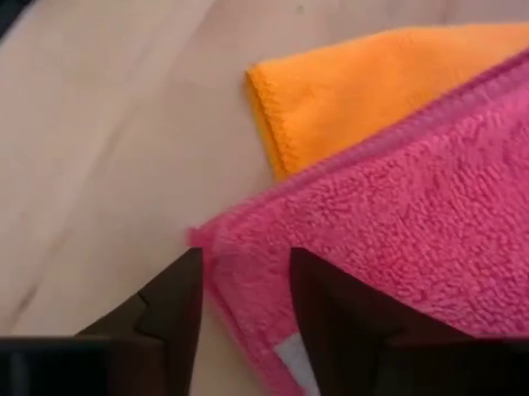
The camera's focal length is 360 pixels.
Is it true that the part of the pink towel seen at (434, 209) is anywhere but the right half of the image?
no
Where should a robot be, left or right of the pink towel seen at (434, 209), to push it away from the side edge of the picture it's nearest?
right
